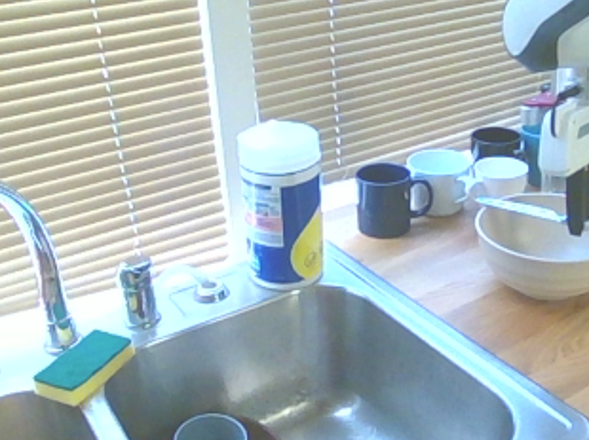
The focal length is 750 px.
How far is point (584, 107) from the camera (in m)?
0.88
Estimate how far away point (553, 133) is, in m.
0.85
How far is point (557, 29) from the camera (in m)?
0.72
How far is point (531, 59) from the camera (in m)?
0.78
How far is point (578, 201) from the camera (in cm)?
93.7
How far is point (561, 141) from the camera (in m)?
0.85
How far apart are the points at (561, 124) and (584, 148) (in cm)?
6.3
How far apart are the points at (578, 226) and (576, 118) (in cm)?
16.5
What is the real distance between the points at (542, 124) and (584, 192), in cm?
12.6
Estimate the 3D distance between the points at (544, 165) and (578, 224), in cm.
13.2
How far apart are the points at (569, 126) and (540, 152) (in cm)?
4.4
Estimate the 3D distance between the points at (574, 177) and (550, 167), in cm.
8.2
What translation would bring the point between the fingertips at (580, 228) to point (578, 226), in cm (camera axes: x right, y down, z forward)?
-0.7, -0.3, -1.2
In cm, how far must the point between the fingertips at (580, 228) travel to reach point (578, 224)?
1.6
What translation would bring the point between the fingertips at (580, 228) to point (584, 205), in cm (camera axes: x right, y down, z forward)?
-0.6, -3.0, -3.0
